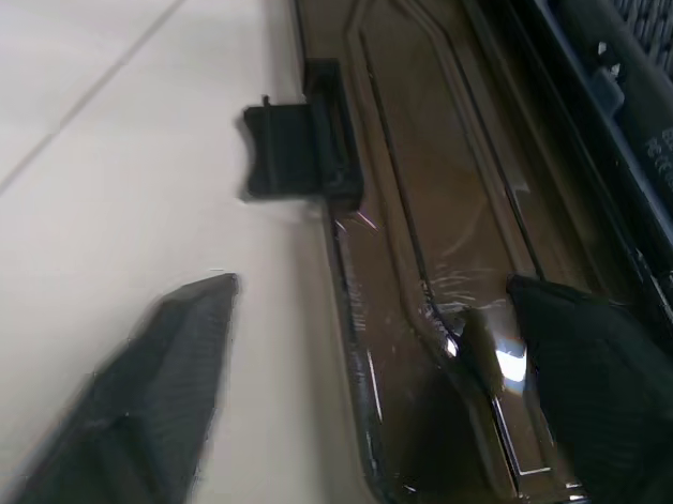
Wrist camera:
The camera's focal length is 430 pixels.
### please estimate depth for pixel (480, 84)
I need it in cm. A rough figure will do.
about 15 cm

### So how far away from us is pixel (218, 177) in this picture? I need it in cm. A rough figure will do.
about 13 cm

### Do you think pixel (169, 483) or pixel (494, 321) is closer to the camera?
pixel (169, 483)

### Which sits in front relative to the camera, pixel (301, 52) or pixel (416, 307)?
pixel (416, 307)

### How far away does pixel (178, 354) sit from the point where this was shot? I need it in cm. A rough figure will do.
about 7 cm

### Please compute the straight-line distance between pixel (169, 483) and pixel (494, 321). I need it in cm. A rough figure will do.
about 8 cm

### Measure pixel (218, 177) to pixel (301, 52), straight line. I need it in cm. A rough figure will do.
about 6 cm

